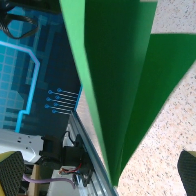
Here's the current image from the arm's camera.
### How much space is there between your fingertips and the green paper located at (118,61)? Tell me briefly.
The green paper located at (118,61) is 5.7 cm away.

